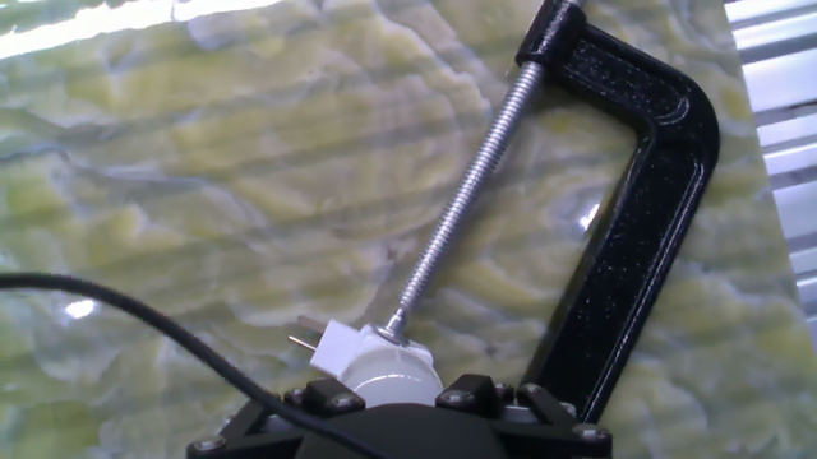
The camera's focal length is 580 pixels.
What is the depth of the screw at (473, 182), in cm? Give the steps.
Physical span ~ 17.4 cm
Edges: (392, 334), (537, 63)
Span in the image = sqrt((537 - 392)**2 + (334 - 63)**2) = 307 px
Depth = focal length * physical span / span in the image = 580 * 17.4 / 307 = 32.9 cm
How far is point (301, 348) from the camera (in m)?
0.338
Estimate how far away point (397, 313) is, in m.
0.326
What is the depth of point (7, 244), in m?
0.338
